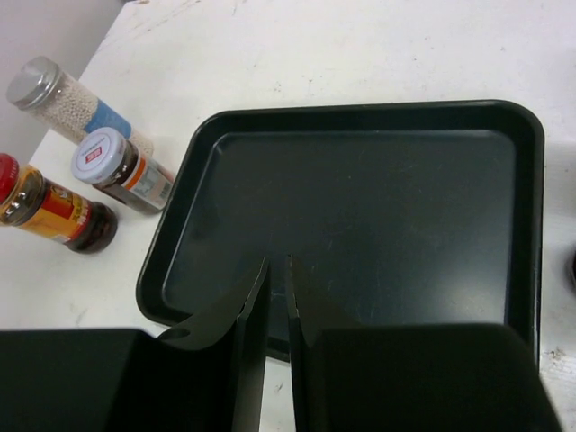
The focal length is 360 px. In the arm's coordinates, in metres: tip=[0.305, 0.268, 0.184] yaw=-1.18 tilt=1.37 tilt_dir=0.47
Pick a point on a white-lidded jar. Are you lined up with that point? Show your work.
White-lidded jar: at (42, 90)
Going straight down, the gripper lands at: (362, 330)
Error right in the image: about -0.256 m
Error up in the image: about 0.222 m
Image right, in the arm's axes = (cos(yaw), sin(yaw)) = (cos(-1.18), sin(-1.18)) = (0.381, -0.925)
Image up, in the arm's axes = (-sin(yaw), cos(yaw)) = (0.925, 0.381)
Move = error right * image right + error up * image up = -0.256 * (0.381, -0.925) + 0.222 * (0.925, 0.381) = (0.108, 0.321) m
Goal = tip + move = (0.305, 0.268) + (0.108, 0.321) = (0.413, 0.589) m
Length of the move = sqrt(0.108^2 + 0.321^2) = 0.339 m
Lined up (within 0.02 m)? 0.339 >= 0.02, so no
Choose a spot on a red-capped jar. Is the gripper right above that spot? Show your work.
Red-capped jar: at (37, 206)
Going straight down, the gripper lands at: (362, 330)
Error right in the image: about -0.288 m
Error up in the image: about 0.124 m
Image right, in the arm's axes = (cos(yaw), sin(yaw)) = (cos(-1.18), sin(-1.18)) = (0.381, -0.925)
Image up, in the arm's axes = (-sin(yaw), cos(yaw)) = (0.925, 0.381)
Move = error right * image right + error up * image up = -0.288 * (0.381, -0.925) + 0.124 * (0.925, 0.381) = (0.005, 0.314) m
Goal = tip + move = (0.305, 0.268) + (0.005, 0.314) = (0.310, 0.582) m
Length of the move = sqrt(0.005^2 + 0.314^2) = 0.314 m
Lined up (within 0.02 m)? 0.314 >= 0.02, so no
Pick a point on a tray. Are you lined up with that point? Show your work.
Tray: at (407, 204)
Going straight down, the gripper lands at: (362, 330)
Error right in the image: about 0.052 m
Error up in the image: about 0.102 m
Image right, in the arm's axes = (cos(yaw), sin(yaw)) = (cos(-1.18), sin(-1.18)) = (0.381, -0.925)
Image up, in the arm's axes = (-sin(yaw), cos(yaw)) = (0.925, 0.381)
Move = error right * image right + error up * image up = 0.052 * (0.381, -0.925) + 0.102 * (0.925, 0.381) = (0.114, -0.009) m
Goal = tip + move = (0.305, 0.268) + (0.114, -0.009) = (0.419, 0.259) m
Length of the move = sqrt(0.114^2 + (-0.009)^2) = 0.114 m
Lined up (within 0.02 m)? 0.114 >= 0.02, so no
